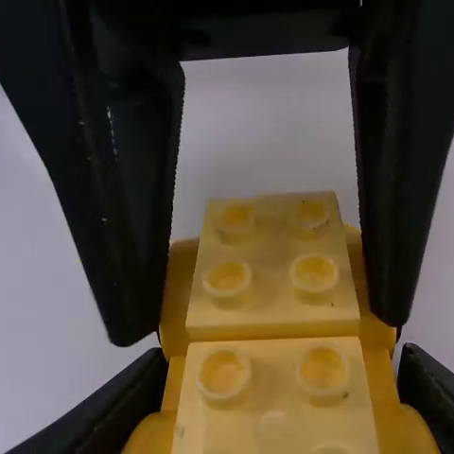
Query: Report the assembly @ (271, 274)'s offset above or below the gripper's aim line in the gripper frame.
A: down 0.034 m
B: up 0.034 m
Result: B
Query: Is the assembly @ (271, 274) left or right of the gripper, and by how much, in metres?
Result: left 0.002 m
